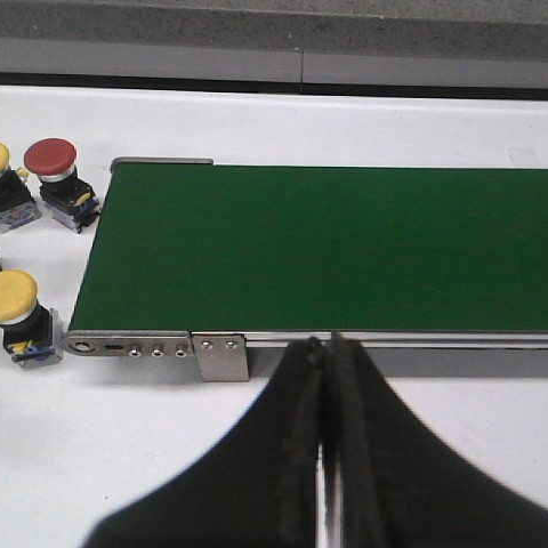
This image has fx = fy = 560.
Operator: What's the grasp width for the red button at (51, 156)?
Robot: Just about 3.7cm.
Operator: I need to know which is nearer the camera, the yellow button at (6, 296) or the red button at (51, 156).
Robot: It's the yellow button.
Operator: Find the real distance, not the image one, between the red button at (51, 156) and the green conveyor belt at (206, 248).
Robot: About 14.7cm.
